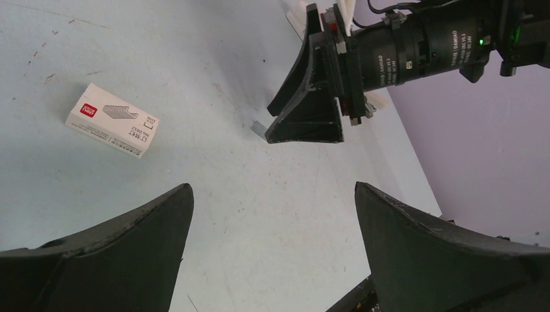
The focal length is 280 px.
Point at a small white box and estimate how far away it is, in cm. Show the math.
Pixel: (104, 116)
Endpoints: (103, 141), (123, 100)
Span in the image = √((123 − 103)² + (141 − 100)²) = 46 px
Real span ≈ 3.4 cm
Depth = focal length × real span / span in the image = 280 × 3.4 / 46 = 20.7 cm
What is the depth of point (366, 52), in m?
0.232
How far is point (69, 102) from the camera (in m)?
0.201
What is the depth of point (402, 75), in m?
0.238
